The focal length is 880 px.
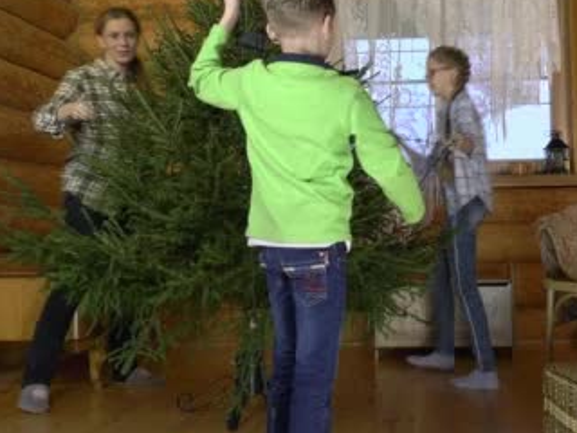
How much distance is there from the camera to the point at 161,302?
2.63 meters

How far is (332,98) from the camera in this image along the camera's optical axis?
75.4 inches

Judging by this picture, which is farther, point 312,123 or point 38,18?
point 38,18

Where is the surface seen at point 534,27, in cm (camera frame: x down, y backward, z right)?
(-100, -456, 131)

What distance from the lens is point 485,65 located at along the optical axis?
461 cm

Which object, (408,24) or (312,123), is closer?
(312,123)

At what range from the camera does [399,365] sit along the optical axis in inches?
167

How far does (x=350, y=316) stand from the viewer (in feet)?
10.2

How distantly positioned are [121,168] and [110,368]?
64.8 inches

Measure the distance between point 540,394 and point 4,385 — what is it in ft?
7.48

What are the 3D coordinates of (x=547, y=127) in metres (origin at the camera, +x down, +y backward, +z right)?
(-0.51, -4.94, 1.49)

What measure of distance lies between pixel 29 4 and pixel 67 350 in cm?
193

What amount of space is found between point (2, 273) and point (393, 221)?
6.08ft

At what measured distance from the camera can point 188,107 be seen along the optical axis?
8.79ft

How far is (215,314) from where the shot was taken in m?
2.85

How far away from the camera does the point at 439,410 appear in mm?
3230

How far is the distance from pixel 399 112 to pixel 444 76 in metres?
1.11

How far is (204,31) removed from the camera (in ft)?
9.26

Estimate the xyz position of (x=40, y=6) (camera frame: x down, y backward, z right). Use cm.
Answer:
(-113, -486, -133)

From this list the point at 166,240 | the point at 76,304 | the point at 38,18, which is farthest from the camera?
the point at 38,18

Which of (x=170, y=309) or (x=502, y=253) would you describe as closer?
(x=170, y=309)

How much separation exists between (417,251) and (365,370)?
4.74 feet

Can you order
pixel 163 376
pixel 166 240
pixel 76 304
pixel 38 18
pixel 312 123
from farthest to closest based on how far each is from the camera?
pixel 38 18
pixel 163 376
pixel 76 304
pixel 166 240
pixel 312 123
